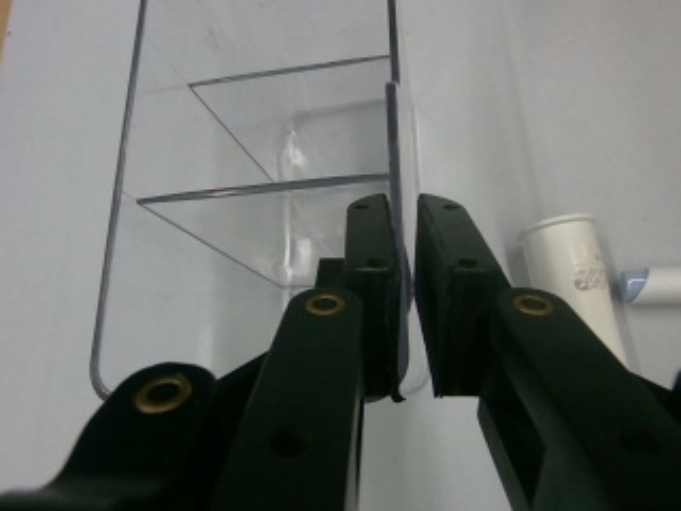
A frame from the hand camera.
**Question:** Which is closest to the camera between the surface at (475, 203) and the surface at (292, 105)?
**Answer:** The surface at (475, 203)

**Question:** Which is closest to the camera between the surface at (450, 437) and the surface at (477, 135)?
**Answer:** The surface at (450, 437)

**Question:** How far into the scene is the surface at (543, 199), counting from the camera?
**Answer:** 17.6 cm

**Question:** Checking: how far is the surface at (411, 437) from my camera right now?
**Answer:** 17.0 cm

**Question:** What's the range from the camera to the surface at (411, 471)?
**Answer:** 16.7 cm

**Question:** What's the length of the vector from the surface at (543, 199) to the surface at (411, 471)?
**Answer:** 11.5 cm

**Question:** Based on this photo, what's the distance between the surface at (450, 437) and the surface at (477, 135)?
**Answer:** 12.1 cm

